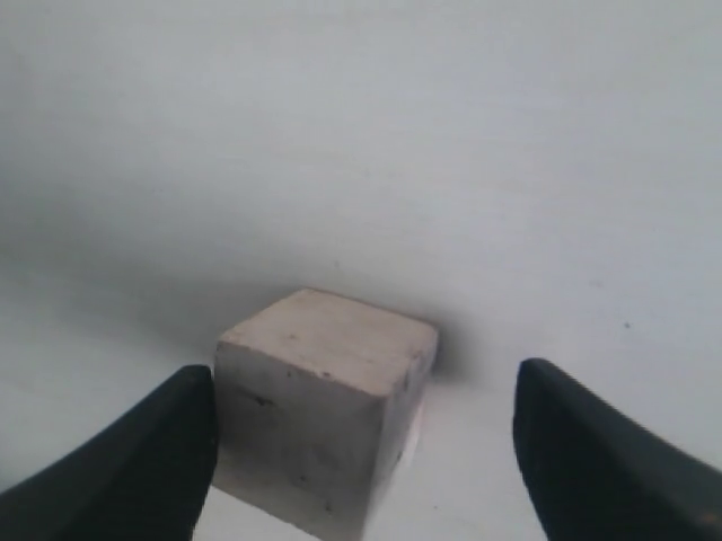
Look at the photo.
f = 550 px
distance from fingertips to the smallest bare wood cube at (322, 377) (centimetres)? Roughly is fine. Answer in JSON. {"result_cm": 2}
